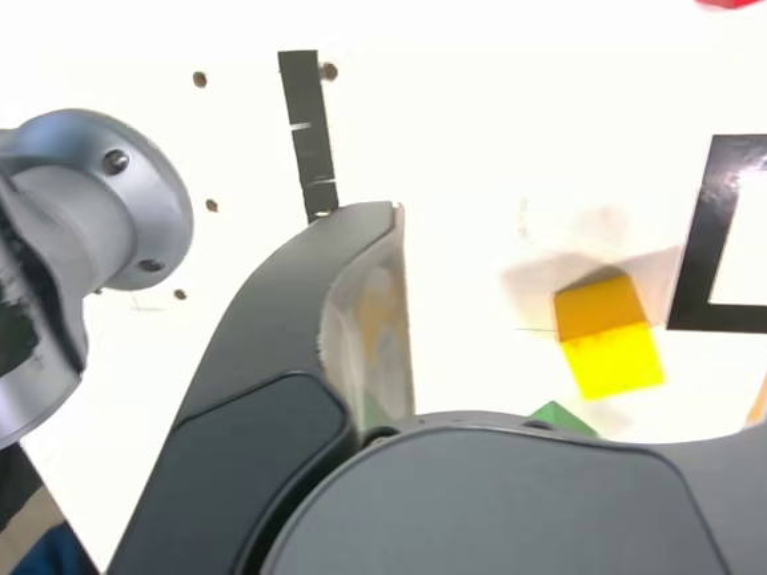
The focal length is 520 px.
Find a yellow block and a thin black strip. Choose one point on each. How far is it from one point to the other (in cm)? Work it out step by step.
Yellow block: pixel (603, 328), depth ≈ 24.1 cm
Thin black strip: pixel (298, 65), depth ≈ 23.6 cm
Difference across the image ≈ 18.5 cm
Depth difference = 24.1 − 23.6 = 0.5 cm
Distance = √(difference across the image² + depth difference²) = √(18.5² + 0.5²) = 18.5 cm
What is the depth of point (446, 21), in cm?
21.7
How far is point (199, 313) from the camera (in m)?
0.32
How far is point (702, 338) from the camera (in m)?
0.28
